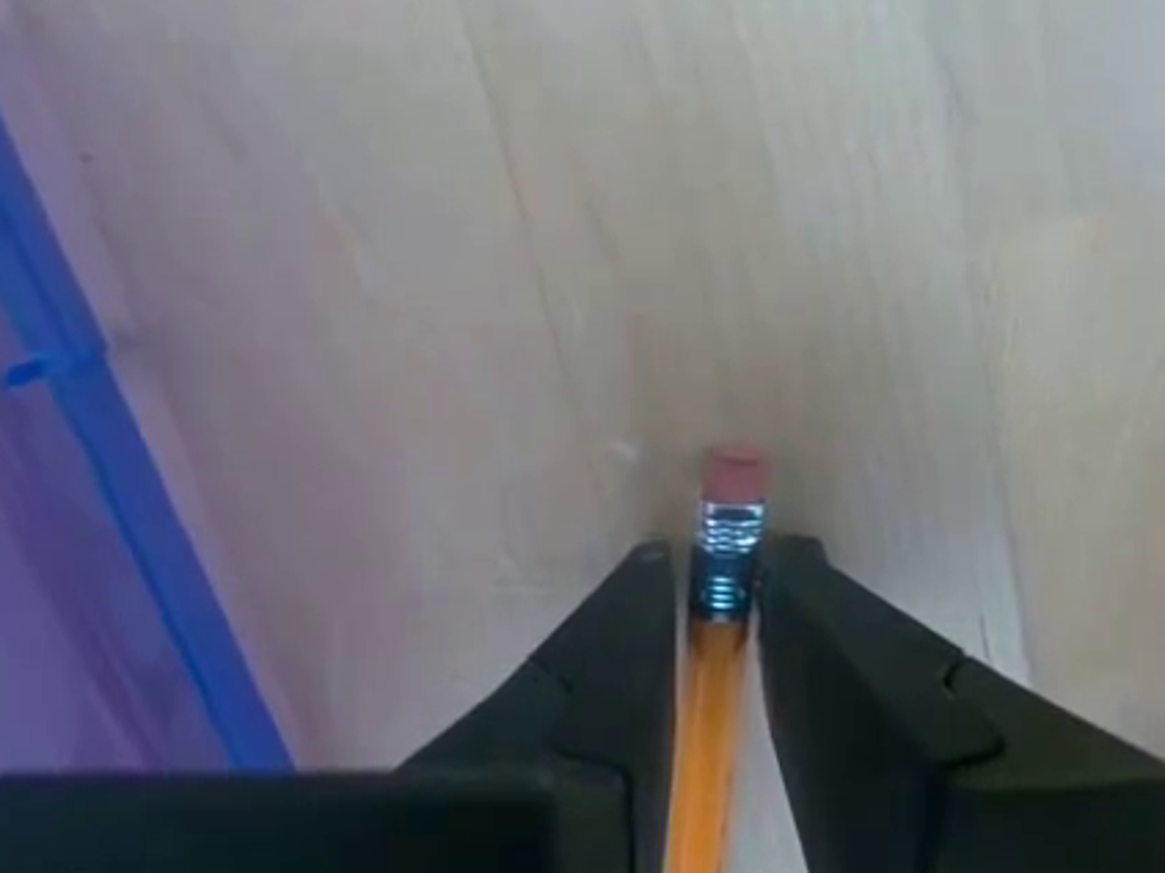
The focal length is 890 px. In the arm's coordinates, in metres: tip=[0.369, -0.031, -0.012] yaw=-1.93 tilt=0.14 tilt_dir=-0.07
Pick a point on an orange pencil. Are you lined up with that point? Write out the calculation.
Orange pencil: pixel (706, 739)
Spot straight below the gripper: (709, 601)
Gap right in the image ≈ 0.000 m
Gap up in the image ≈ -0.016 m
Image right, in the arm's axes = (cos(yaw), sin(yaw)) = (cos(-1.93), sin(-1.93)) = (-0.352, -0.936)
Image up, in the arm's axes = (-sin(yaw), cos(yaw)) = (0.936, -0.352)
Move = gap right * image right + gap up * image up = 0.000 * (-0.352, -0.936) + (-0.016) * (0.936, -0.352) = (-0.015, 0.006) m
New position = tip + move = (0.369, -0.031) + (-0.015, 0.006) = (0.354, -0.025) m
Distance to move = sqrt((-0.015)^2 + 0.006^2) = 0.016 m
Lined up (within 0.02 m)? 0.016 < 0.02, so yes
